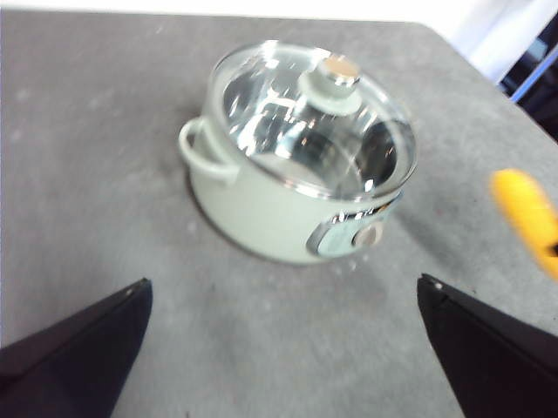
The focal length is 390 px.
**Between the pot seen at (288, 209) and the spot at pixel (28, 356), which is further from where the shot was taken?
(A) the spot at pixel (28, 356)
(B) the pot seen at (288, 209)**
(B) the pot seen at (288, 209)

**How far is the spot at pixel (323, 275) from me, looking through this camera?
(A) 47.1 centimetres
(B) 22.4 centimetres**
(A) 47.1 centimetres

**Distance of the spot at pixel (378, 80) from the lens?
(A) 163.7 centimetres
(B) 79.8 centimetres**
(B) 79.8 centimetres

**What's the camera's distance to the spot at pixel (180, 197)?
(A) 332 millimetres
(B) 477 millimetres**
(B) 477 millimetres

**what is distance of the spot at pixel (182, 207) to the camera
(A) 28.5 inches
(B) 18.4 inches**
(B) 18.4 inches

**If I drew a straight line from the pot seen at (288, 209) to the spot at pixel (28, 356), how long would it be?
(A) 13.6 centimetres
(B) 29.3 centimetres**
(B) 29.3 centimetres

